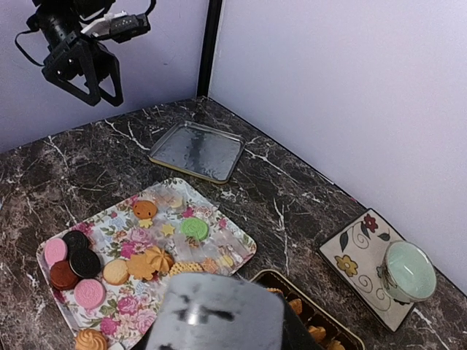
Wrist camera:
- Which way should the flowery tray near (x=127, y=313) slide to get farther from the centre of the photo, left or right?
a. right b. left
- b
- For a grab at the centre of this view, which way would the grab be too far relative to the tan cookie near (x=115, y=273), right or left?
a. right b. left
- a
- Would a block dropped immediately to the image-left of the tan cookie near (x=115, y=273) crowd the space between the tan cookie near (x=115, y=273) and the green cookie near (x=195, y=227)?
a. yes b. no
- b
